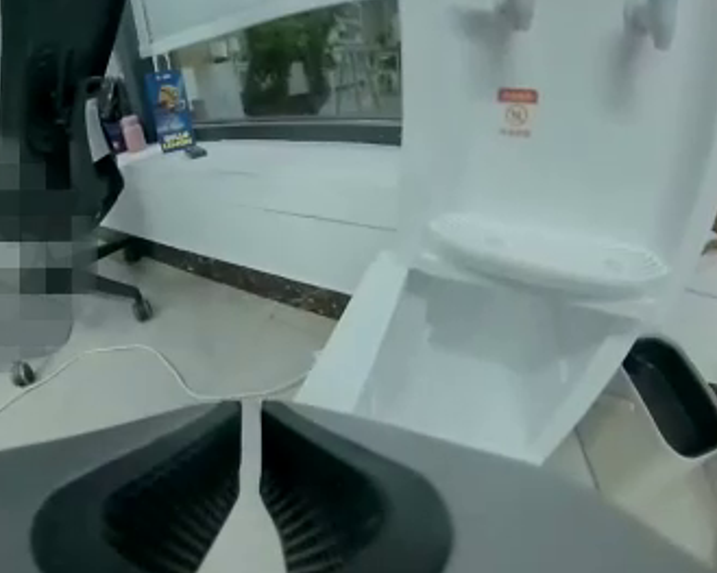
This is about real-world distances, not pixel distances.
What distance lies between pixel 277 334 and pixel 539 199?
66.2cm

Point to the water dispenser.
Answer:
(567, 1)

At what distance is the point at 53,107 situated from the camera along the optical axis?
44.3cm

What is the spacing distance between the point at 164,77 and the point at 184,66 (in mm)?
221

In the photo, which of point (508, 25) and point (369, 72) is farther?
point (369, 72)

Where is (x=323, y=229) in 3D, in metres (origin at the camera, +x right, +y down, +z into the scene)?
(-0.074, -0.125, 0.732)

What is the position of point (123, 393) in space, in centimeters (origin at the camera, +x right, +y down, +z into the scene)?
(-52.7, 27.4, 63.5)

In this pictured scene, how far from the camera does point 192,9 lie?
79.2 centimetres

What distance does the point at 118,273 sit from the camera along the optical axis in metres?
1.00

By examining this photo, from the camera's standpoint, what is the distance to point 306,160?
2.491ft

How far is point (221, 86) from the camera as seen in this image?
0.97 meters

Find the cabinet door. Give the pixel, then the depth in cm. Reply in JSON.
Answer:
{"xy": [382, 325], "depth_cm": 31.2}

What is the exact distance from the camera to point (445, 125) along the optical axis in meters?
0.29

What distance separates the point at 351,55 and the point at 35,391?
4.166 ft

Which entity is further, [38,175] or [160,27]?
[160,27]

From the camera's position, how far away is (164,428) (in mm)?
84

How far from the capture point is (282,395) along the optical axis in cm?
68.1

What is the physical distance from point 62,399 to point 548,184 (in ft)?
3.28

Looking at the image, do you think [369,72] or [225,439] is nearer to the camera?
[225,439]
